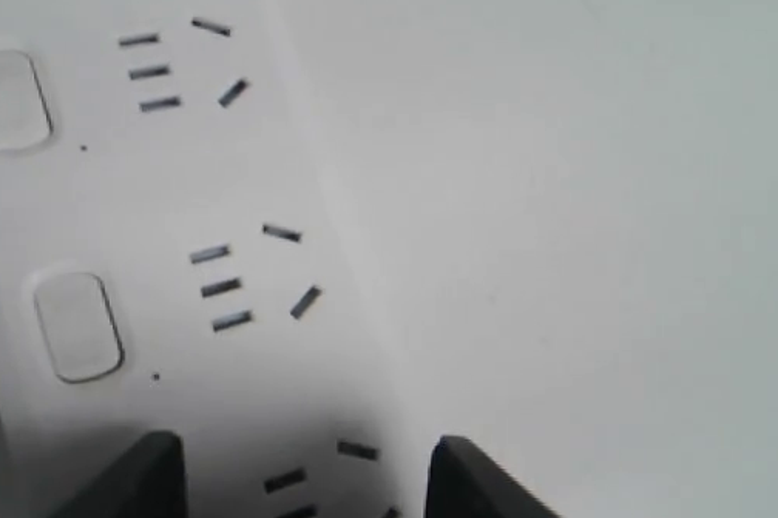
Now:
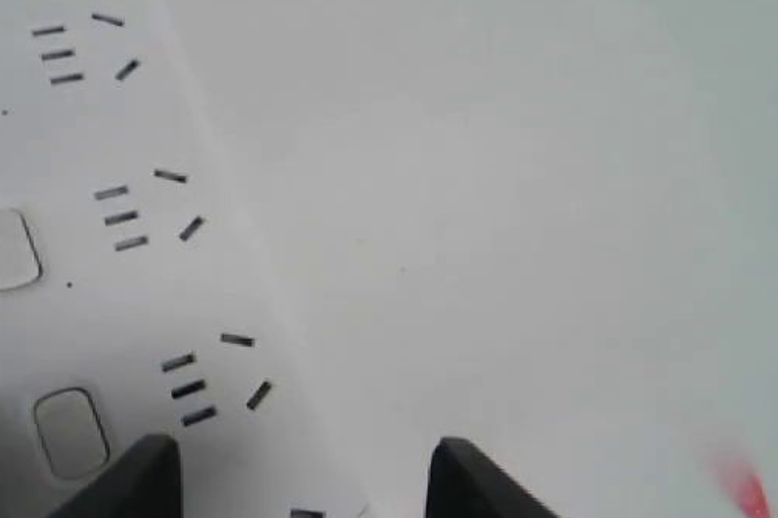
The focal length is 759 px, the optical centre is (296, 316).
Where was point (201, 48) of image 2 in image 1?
[312, 54]
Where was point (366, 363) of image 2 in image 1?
[492, 450]
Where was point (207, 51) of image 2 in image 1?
[319, 58]
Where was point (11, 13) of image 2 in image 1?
[95, 16]
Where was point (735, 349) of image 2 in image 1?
out of view
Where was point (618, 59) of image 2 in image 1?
out of view
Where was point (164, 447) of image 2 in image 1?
on the gripper
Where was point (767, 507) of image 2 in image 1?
out of view
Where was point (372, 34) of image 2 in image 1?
[515, 39]
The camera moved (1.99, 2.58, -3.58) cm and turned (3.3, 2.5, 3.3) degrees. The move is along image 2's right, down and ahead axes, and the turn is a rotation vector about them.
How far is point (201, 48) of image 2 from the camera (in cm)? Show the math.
In image 1: (312, 54)
Lens distortion: small
Without the rotation = (312, 54) rotated by (-3.3, -2.5, -3.3) degrees = (265, 102)
Parallax in x = 265 − 201 = 64 px
Pixels from centre = 265 − 296 = -31 px
Depth = (focal length × move right − pixels from centre × move ahead) ÷ parallax = (759 × 1.99 − (-31) × (-3.58)) ÷ 64 = (1510.41 − 110.98) ÷ 64 = 1399.43 ÷ 64 = 21.9 cm
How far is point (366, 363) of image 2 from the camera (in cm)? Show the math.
In image 1: (492, 450)
Lens distortion: small
Without the rotation = (492, 450) rotated by (-3.3, -2.5, -3.3) degrees = (468, 483)
Parallax in y = 483 − 363 = 120 px
Pixels from centre = 483 − 316 = 167 px
Depth = (focal length × move down − pixels from centre × move ahead) ÷ parallax = (759 × 2.58 − 167 × (-3.58)) ÷ 120 = (1958.22 − (-597.86)) ÷ 120 = 2556.08 ÷ 120 = 21.3 cm
